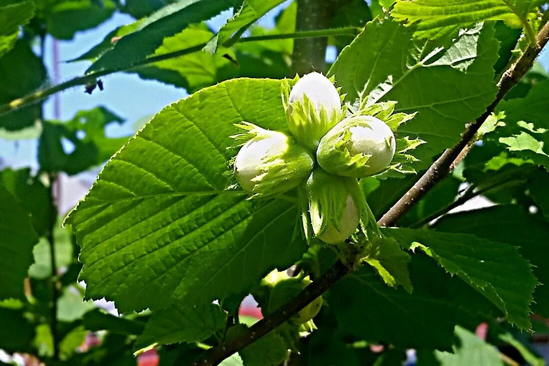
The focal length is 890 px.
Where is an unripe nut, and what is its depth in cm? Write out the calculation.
Pixel: (272, 163)
Edges: (234, 168), (313, 159)
Span in pixels = √((313 − 234)² + (168 − 159)²) = 80 px
Actual span ≈ 2.2 cm
Distance = focal length × actual span / span in pixels = 890 × 2.2 / 80 = 24.5 cm
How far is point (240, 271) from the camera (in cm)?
29.2
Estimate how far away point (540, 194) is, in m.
0.342
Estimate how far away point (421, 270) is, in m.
0.352
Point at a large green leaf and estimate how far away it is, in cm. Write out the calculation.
Pixel: (185, 207)
Edges: (116, 304), (278, 80)
Span in pixels = √((278 − 116)² + (304 − 80)²) = 276 px
Actual span ≈ 8.6 cm
Distance = focal length × actual span / span in pixels = 890 × 8.6 / 276 = 27.7 cm
